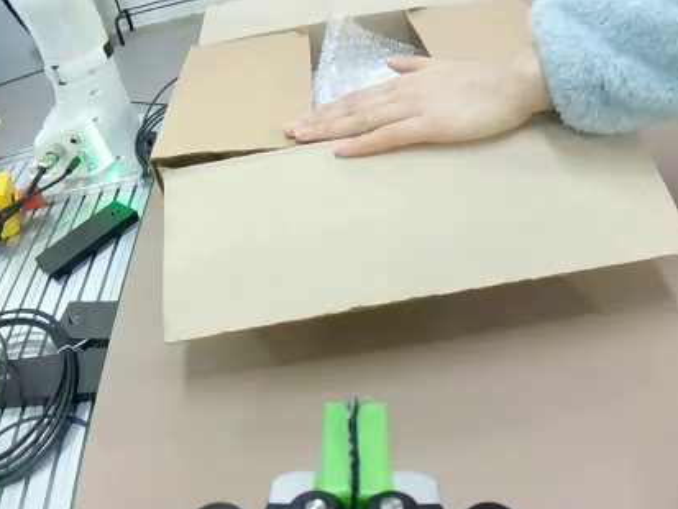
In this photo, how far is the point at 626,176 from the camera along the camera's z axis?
13.72 inches

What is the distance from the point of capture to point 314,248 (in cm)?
34.4

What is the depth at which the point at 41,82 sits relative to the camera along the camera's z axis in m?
3.60

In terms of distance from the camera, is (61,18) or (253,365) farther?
(61,18)

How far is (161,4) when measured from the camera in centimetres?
391.8

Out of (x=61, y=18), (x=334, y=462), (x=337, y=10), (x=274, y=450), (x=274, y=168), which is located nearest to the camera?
(x=334, y=462)

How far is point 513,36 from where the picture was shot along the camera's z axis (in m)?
0.50

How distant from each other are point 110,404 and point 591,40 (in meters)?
0.39

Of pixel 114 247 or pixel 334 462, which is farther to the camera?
pixel 114 247

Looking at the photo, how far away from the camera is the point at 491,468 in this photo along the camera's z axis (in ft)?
0.99

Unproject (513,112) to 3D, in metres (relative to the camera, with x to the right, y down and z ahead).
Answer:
(0.113, -0.092, 0.362)

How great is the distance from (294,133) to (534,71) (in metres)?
0.17

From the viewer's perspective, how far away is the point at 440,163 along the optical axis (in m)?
0.36

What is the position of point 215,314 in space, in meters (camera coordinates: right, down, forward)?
(-0.071, 0.034, 0.330)

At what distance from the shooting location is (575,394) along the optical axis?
0.33 m

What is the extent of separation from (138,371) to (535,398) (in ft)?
0.87

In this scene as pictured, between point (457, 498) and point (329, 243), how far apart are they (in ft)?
0.53

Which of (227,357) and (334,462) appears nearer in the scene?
(334,462)

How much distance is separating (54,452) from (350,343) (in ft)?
1.12

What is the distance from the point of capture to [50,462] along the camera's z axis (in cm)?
50.3

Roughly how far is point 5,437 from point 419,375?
1.458 feet

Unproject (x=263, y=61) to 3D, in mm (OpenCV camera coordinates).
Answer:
(-69, -178, 517)

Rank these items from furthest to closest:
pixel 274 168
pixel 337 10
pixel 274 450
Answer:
pixel 337 10, pixel 274 168, pixel 274 450
